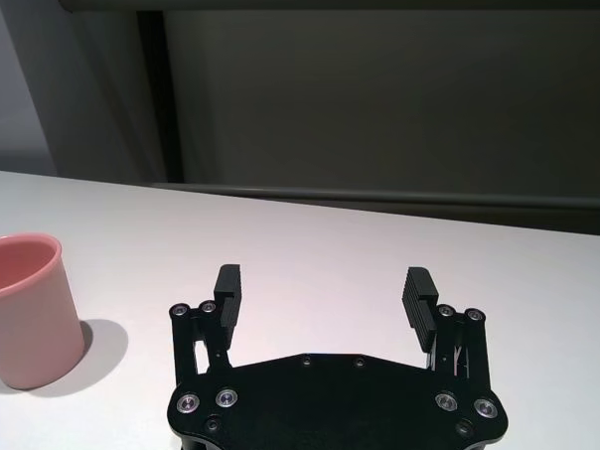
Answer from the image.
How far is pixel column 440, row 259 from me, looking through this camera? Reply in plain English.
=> 14.7 inches or so.
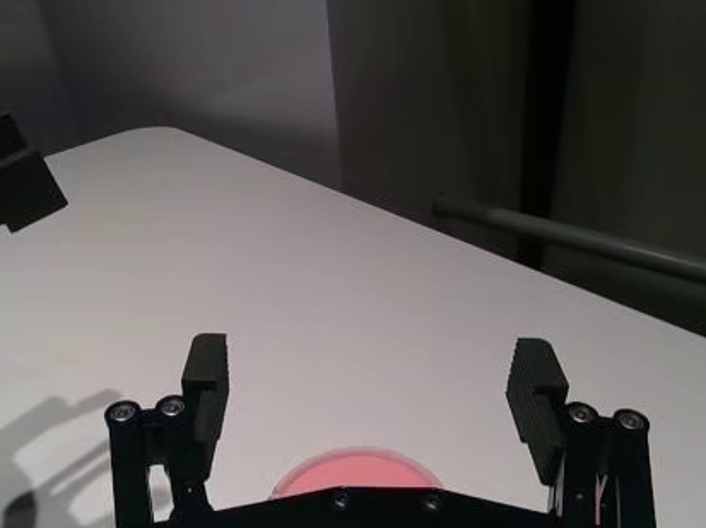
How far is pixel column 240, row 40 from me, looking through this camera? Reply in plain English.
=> 24.8 inches or so.
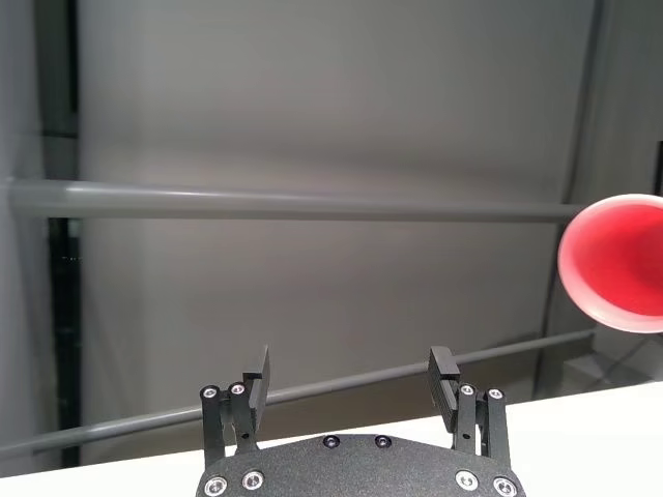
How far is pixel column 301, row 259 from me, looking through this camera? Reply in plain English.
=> 34.6 inches or so.
